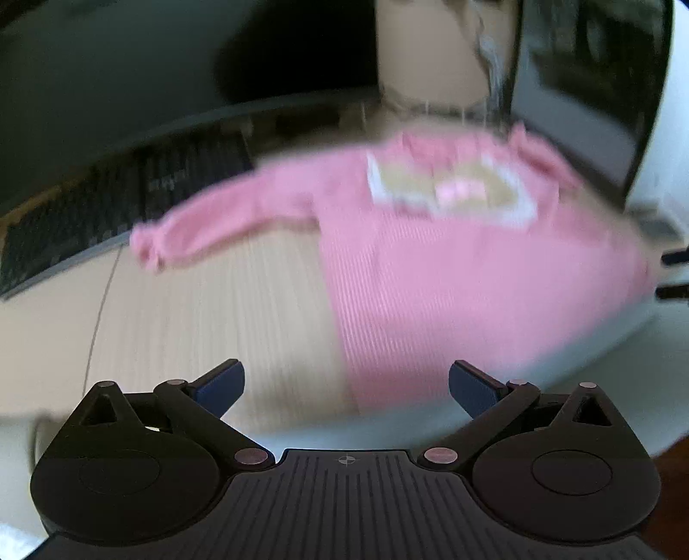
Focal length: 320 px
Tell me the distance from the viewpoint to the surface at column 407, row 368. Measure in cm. 22.9
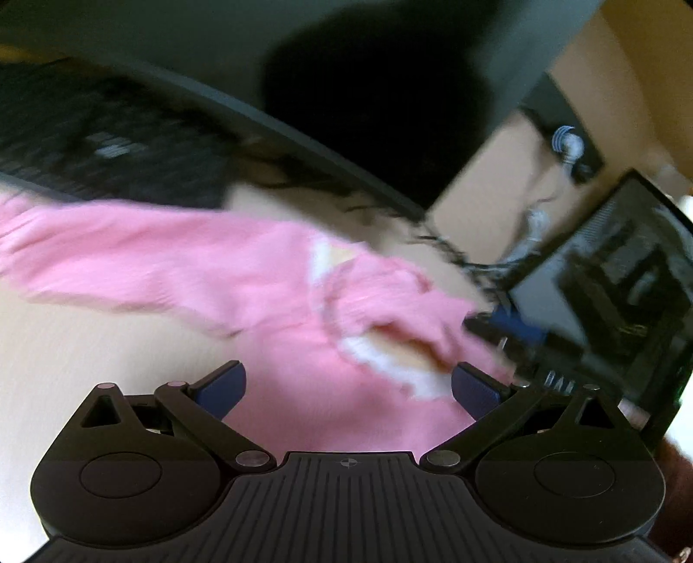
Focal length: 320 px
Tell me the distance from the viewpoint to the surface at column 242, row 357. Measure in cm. 22.7
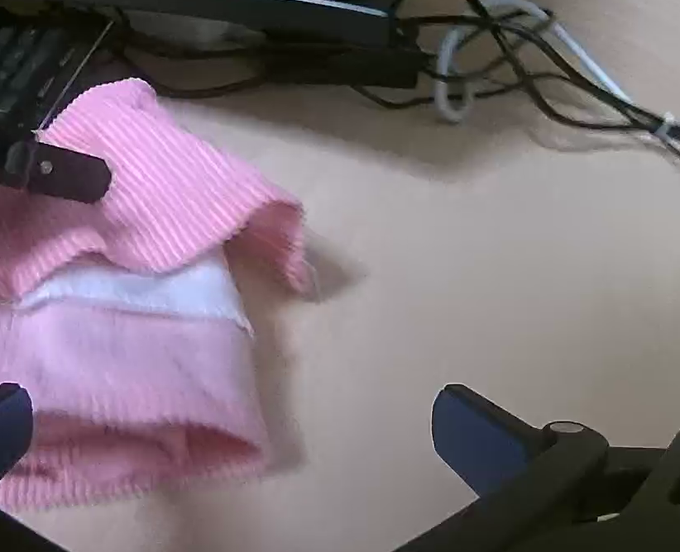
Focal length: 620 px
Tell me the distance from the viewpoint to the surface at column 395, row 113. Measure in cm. 39.2
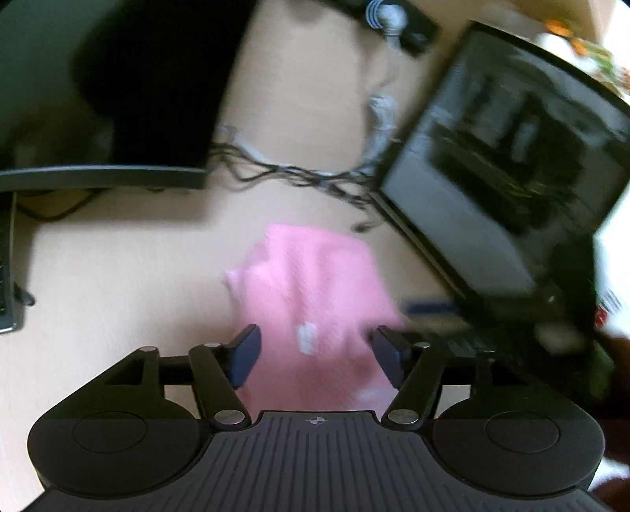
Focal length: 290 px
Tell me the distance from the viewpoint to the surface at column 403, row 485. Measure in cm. 4.0
